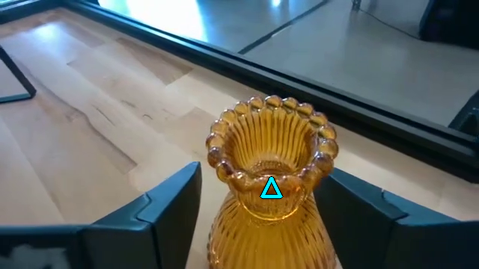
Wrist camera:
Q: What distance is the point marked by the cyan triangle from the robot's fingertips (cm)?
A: 4.7 centimetres
